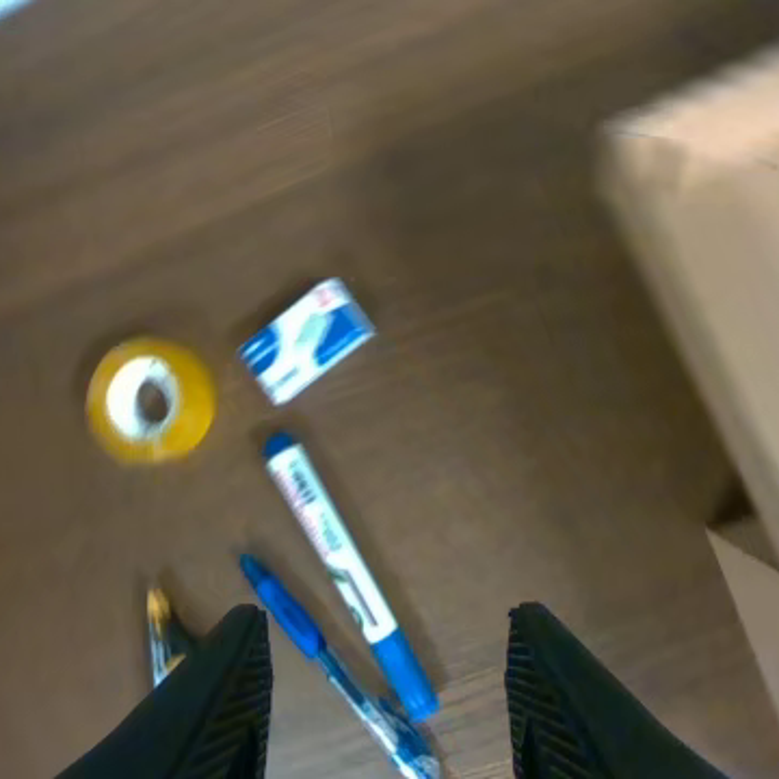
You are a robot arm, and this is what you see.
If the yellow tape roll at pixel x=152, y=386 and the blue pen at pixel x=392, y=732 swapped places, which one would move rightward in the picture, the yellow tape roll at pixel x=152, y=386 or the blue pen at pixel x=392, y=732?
the yellow tape roll
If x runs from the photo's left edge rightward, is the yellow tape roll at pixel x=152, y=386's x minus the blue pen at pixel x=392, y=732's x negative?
yes
